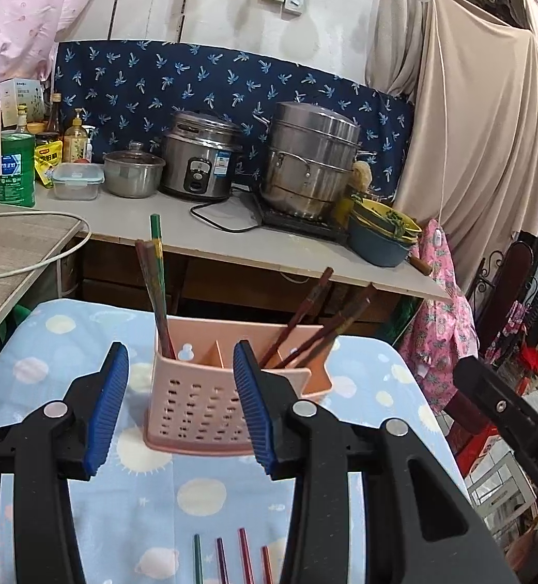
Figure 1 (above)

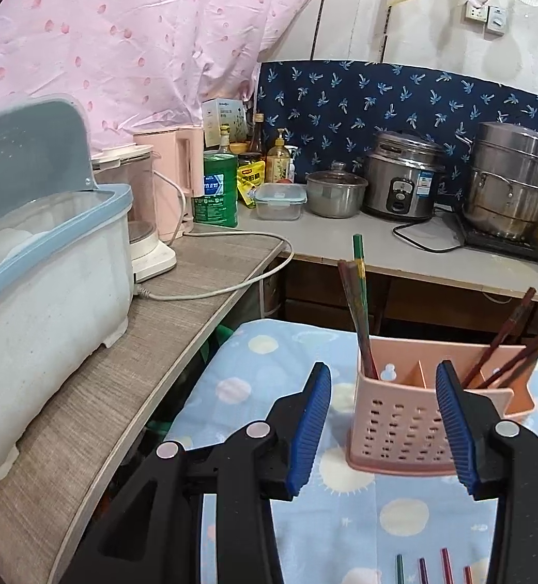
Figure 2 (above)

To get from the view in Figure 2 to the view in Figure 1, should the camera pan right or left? Right.
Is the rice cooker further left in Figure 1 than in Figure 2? Yes.
